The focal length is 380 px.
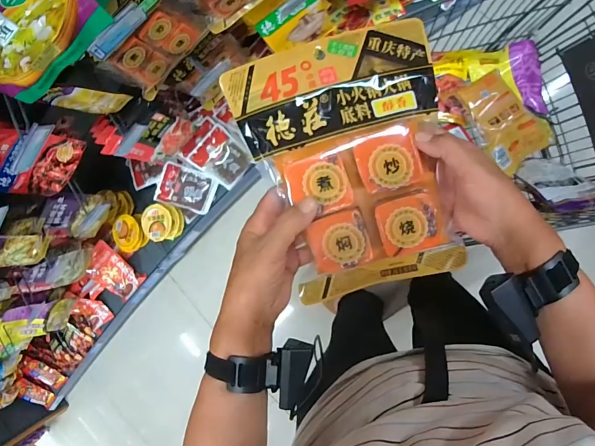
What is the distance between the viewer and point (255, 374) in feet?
1.11

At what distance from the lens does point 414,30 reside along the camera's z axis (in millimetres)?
296

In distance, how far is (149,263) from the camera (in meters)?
1.30

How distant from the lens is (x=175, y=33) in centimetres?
57.6

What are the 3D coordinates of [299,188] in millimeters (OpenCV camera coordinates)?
(2, -32, 357)

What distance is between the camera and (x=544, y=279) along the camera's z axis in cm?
27.9

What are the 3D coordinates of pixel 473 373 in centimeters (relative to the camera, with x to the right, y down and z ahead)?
(17.7, 14.8, 33.1)

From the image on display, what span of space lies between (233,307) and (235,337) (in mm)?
28

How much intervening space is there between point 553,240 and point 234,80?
32.3 cm

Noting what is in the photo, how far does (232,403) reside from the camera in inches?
12.90

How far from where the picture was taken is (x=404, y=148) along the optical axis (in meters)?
0.33

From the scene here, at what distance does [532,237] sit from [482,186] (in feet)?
0.20

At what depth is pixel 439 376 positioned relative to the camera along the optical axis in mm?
324

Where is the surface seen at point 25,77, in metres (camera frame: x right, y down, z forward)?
(-0.346, -0.201, 0.369)

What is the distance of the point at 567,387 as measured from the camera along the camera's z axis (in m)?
0.27
